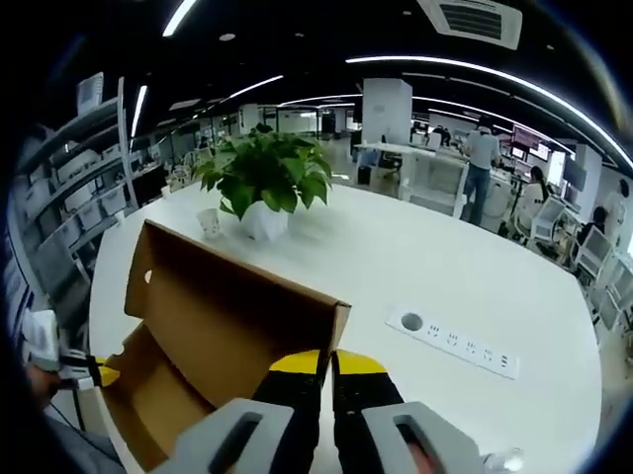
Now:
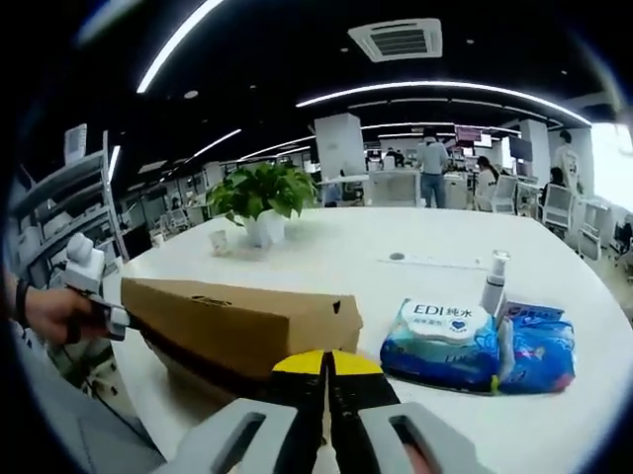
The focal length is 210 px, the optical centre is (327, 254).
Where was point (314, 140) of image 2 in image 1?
[360, 99]
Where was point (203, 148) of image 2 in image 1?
[240, 90]
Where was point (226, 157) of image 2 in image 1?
[265, 101]
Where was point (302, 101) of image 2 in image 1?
[352, 57]
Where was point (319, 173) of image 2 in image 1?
[360, 133]
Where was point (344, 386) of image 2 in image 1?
on the gripper
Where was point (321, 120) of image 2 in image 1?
[371, 81]
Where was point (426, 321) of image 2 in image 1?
out of view
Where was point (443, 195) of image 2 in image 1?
[484, 193]
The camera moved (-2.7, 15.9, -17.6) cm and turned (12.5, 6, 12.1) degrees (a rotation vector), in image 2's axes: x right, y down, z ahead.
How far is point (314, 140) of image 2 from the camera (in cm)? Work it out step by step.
Match in image 1: (360, 99)
Lens distortion: too large to triangulate
Depth: about 520.8 cm
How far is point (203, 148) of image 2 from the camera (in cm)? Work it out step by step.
Match in image 1: (240, 90)
Lens distortion: too large to triangulate
Depth: about 441.3 cm
